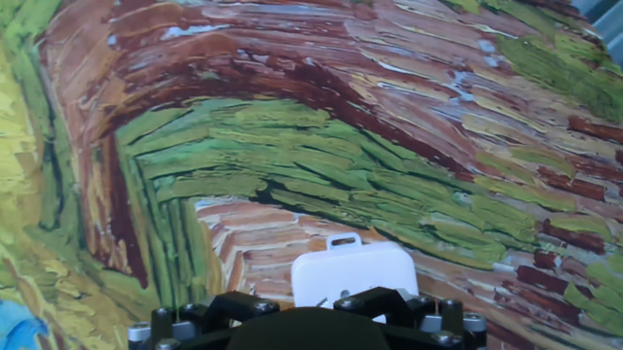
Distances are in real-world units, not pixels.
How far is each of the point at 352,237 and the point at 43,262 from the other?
19.4 cm

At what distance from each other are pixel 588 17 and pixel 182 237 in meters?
0.298

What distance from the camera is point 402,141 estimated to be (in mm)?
285

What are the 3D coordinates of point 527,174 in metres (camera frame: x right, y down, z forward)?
(0.139, 0.003, 0.289)

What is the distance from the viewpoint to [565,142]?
11.39 inches

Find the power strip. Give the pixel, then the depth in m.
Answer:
[354, 272], 0.253 m

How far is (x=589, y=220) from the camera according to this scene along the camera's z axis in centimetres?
29.1

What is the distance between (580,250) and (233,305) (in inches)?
9.86

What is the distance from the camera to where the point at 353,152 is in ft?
0.930

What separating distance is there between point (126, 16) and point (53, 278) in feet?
0.559

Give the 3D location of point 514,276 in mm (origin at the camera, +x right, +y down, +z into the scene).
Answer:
(131, 69, 289)

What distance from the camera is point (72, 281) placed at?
27.6 centimetres

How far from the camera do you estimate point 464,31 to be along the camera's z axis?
285 mm

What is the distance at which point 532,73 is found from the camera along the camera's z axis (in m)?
0.287

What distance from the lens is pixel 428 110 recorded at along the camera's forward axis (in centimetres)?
28.5
